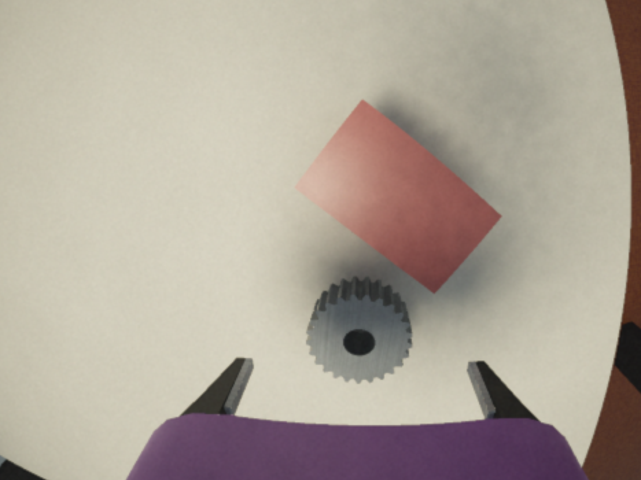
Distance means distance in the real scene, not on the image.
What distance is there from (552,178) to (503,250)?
0.043 m

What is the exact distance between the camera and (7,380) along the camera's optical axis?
259 millimetres

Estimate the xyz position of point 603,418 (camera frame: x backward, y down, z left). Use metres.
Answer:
(-1.177, 0.925, -1.372)

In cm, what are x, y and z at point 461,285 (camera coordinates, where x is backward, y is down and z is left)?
(-16.1, 2.3, -6.9)

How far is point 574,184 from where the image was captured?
13.9cm

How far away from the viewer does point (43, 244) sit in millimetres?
193

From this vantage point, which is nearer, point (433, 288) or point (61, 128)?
point (433, 288)

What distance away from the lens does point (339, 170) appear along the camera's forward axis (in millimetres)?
110

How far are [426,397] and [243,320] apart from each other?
0.112m

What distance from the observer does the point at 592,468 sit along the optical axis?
1.286m

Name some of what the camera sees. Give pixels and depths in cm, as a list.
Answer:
- gear (360, 344): 16.4 cm
- block (397, 198): 11.0 cm

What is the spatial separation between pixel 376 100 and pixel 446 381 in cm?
15.3

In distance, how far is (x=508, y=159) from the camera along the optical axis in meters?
0.141

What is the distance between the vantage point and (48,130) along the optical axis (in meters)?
0.170

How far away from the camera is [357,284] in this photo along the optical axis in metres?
0.160

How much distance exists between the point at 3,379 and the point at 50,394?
0.104m
